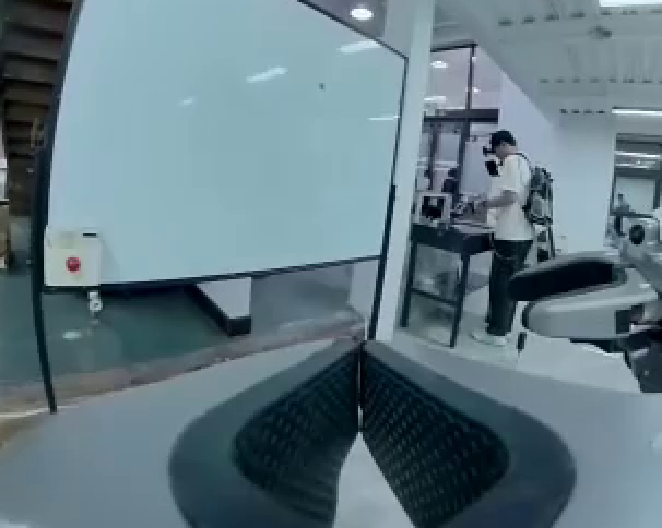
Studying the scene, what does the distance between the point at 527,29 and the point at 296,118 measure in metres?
3.027

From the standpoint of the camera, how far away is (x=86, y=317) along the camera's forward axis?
154.2 cm

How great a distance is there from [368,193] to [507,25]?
2847 millimetres

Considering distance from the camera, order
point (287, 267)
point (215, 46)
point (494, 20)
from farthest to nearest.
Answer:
point (494, 20), point (287, 267), point (215, 46)

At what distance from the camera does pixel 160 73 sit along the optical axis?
670mm

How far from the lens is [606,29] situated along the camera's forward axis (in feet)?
5.236

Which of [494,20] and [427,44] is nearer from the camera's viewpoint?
[427,44]

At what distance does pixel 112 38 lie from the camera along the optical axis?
569 millimetres

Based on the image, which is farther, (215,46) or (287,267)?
(287,267)

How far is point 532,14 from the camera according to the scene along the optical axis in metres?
2.139

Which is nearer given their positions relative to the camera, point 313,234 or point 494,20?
point 313,234

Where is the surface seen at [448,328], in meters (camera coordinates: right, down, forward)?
(0.946, 0.550, 2.636)

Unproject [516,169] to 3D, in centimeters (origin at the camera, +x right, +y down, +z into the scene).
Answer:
(131.9, -62.9, 205.1)

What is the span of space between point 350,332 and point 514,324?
162.7cm

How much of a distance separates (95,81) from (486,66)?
6101 mm

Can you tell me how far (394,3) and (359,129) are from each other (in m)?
1.325

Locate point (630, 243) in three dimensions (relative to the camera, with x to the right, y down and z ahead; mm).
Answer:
(256, -4, 224)

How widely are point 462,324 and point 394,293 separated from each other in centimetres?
92.4

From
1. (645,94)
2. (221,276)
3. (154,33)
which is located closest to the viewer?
(154,33)

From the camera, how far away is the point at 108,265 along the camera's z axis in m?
0.746

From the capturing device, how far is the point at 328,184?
1.133 meters

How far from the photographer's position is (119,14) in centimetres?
55.3

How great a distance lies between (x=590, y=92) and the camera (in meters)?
3.228
